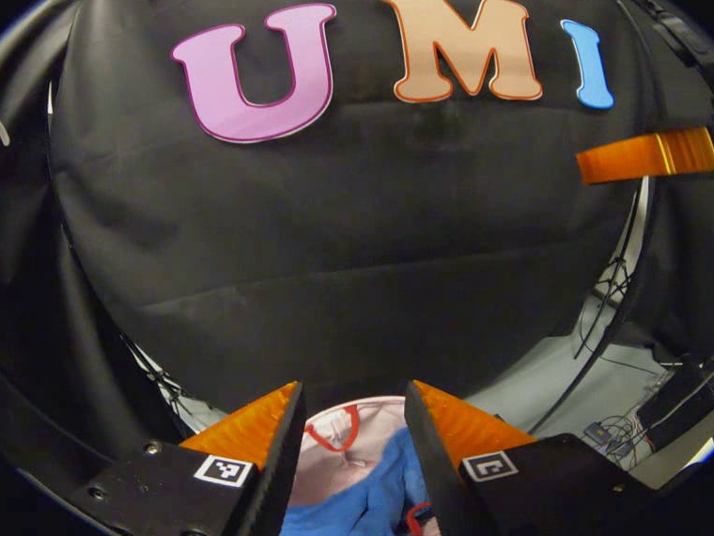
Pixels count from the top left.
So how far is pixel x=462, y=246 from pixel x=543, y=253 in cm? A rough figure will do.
22 cm

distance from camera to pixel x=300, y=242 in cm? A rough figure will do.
47 cm

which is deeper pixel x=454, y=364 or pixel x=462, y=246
pixel x=454, y=364

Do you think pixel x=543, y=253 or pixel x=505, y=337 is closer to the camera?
pixel x=543, y=253

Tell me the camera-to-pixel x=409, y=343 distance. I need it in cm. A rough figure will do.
62 cm

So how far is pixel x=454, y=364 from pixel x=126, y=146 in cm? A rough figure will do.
87 cm

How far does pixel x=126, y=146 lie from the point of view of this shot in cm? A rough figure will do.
35 cm

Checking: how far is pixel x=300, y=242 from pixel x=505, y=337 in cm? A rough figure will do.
56 cm

